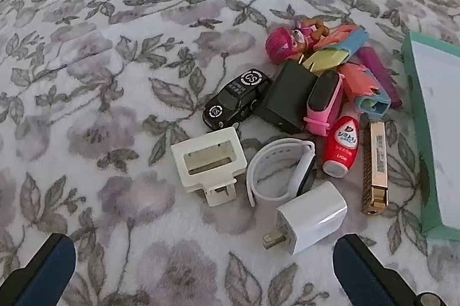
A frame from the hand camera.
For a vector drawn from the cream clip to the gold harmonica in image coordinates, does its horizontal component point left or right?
Right.
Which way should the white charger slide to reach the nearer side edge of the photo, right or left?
Right.
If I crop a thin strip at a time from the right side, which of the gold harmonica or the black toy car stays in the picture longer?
The black toy car.
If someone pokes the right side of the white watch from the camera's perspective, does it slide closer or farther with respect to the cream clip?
Closer.
